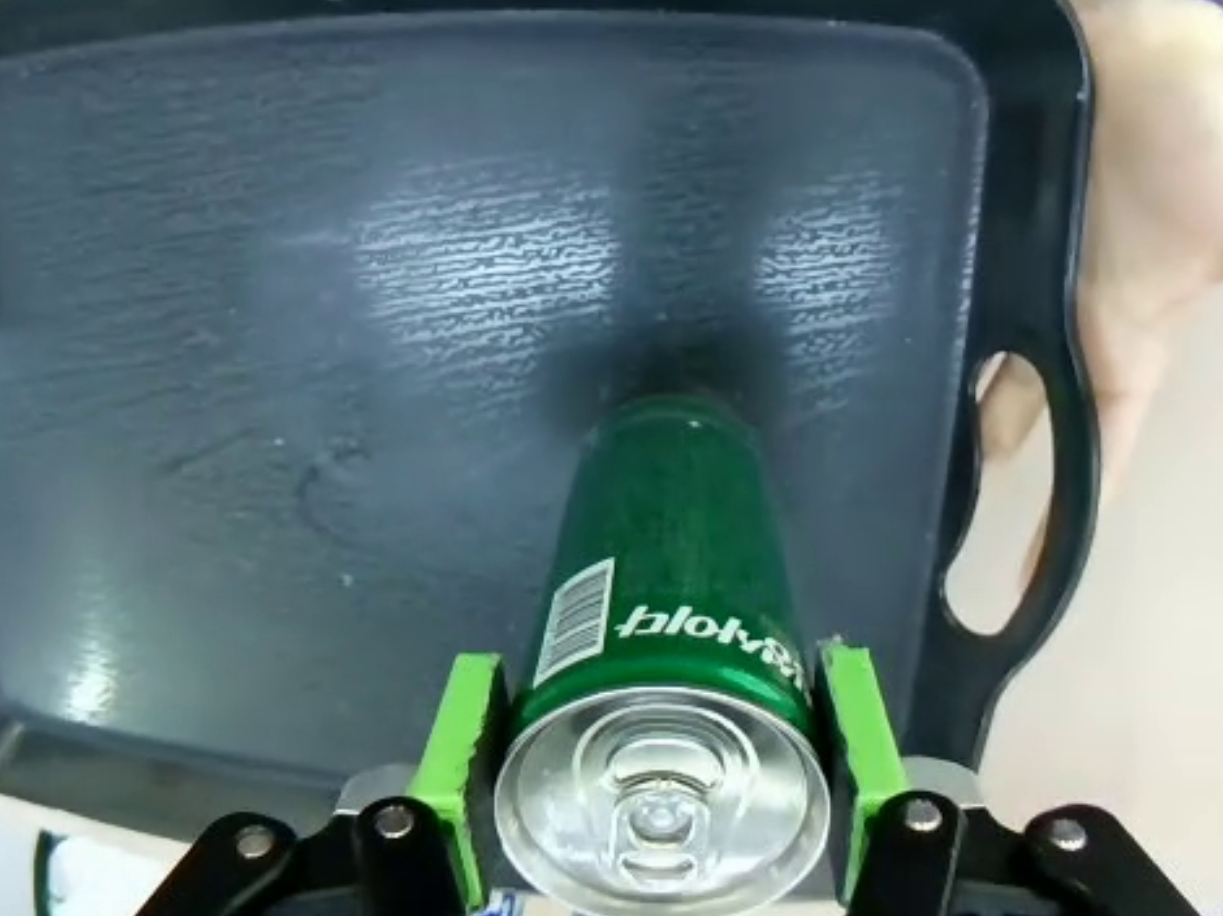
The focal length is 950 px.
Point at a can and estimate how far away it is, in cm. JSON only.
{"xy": [662, 784], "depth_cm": 11.7}
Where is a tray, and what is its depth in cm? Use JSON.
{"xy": [292, 243], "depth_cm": 28.5}
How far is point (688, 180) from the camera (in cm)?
27.7
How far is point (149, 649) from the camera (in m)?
0.33
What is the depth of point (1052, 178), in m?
0.24
